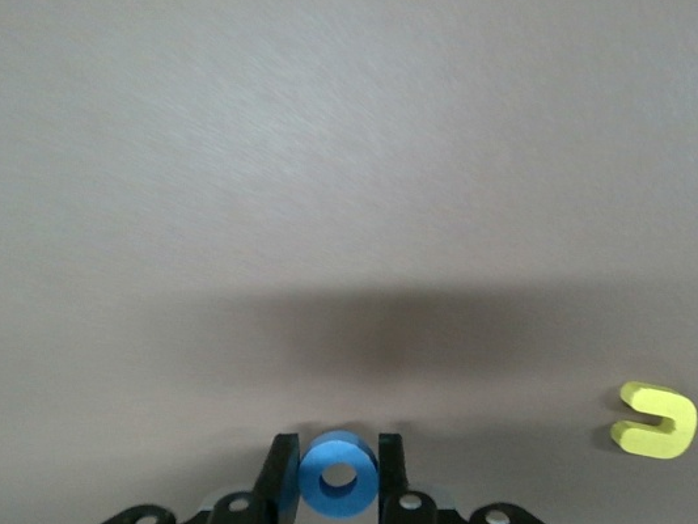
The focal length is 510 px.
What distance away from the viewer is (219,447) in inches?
6.88

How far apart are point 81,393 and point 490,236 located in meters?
0.148

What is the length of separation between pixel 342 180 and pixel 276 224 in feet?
0.085

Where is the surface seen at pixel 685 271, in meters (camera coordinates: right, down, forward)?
(0.114, 0.003, 0.166)

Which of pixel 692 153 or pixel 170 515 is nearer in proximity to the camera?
pixel 170 515

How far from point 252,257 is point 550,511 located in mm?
137

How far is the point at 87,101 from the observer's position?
6.57 inches

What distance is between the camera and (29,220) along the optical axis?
6.71 inches

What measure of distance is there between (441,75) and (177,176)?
3.62 inches

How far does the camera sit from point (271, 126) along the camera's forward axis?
166mm

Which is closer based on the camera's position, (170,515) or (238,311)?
(170,515)

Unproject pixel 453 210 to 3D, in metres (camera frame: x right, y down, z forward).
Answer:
(0.035, -0.017, 0.167)

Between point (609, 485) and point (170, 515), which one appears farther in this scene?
point (609, 485)

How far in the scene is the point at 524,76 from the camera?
0.163 m

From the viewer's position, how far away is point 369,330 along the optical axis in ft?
0.559

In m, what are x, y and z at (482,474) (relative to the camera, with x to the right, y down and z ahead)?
(0.047, 0.074, 0.173)

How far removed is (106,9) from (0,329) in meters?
0.111

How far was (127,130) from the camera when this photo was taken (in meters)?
0.167

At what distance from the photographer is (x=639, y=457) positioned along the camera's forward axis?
17.2cm

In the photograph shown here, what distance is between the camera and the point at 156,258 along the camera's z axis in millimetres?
170

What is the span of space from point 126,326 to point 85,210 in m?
0.041
